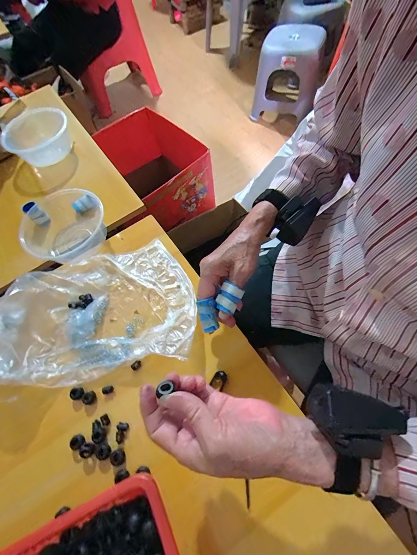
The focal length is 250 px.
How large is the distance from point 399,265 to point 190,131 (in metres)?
1.680

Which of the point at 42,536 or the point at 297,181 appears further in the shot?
the point at 297,181

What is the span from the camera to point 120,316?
40.1 centimetres

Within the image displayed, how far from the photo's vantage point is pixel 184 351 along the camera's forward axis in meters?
0.332

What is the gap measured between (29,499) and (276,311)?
0.412 metres

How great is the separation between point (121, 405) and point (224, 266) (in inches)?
9.31

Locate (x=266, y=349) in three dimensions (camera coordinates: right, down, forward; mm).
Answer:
(105, 134, 465)

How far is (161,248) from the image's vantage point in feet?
1.450

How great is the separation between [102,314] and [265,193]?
0.305 m

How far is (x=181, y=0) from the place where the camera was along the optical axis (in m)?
1.806

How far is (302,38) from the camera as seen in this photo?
1.119 m

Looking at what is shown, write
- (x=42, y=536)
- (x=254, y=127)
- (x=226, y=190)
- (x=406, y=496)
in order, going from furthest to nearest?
1. (x=254, y=127)
2. (x=226, y=190)
3. (x=42, y=536)
4. (x=406, y=496)

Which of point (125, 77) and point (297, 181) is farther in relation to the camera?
point (125, 77)

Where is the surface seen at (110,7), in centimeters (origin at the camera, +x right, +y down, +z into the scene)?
(-46.5, -127.5, 121.8)

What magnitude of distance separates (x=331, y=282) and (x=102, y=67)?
1.709 m

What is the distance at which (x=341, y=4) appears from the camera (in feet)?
4.102

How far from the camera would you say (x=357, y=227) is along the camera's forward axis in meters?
0.239

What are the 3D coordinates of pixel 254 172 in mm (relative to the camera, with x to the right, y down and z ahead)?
(214, -498, 1215)

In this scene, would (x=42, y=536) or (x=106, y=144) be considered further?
(x=106, y=144)

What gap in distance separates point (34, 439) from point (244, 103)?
2.111m

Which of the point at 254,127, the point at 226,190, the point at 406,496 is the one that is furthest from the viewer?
the point at 254,127

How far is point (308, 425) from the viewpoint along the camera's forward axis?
8.64 inches

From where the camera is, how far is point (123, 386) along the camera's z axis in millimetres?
352
